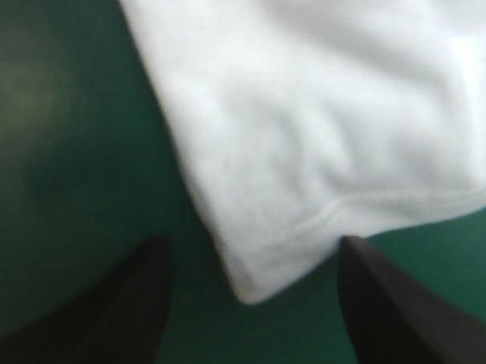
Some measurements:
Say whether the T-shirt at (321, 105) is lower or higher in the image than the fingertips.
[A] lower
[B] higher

[B] higher

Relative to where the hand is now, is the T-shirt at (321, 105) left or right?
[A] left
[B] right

[B] right

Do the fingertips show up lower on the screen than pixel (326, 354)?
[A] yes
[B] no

[B] no

